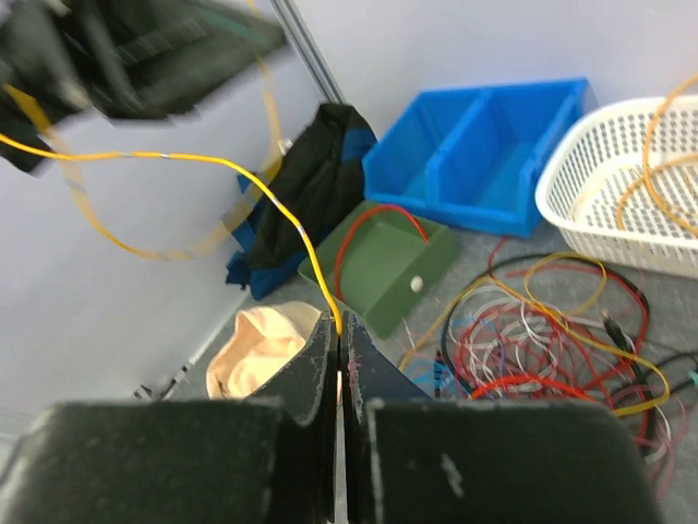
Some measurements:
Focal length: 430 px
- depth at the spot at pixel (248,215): 0.832 m.
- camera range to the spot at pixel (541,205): 0.531 m.
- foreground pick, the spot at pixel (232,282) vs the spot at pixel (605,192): The spot at pixel (605,192).
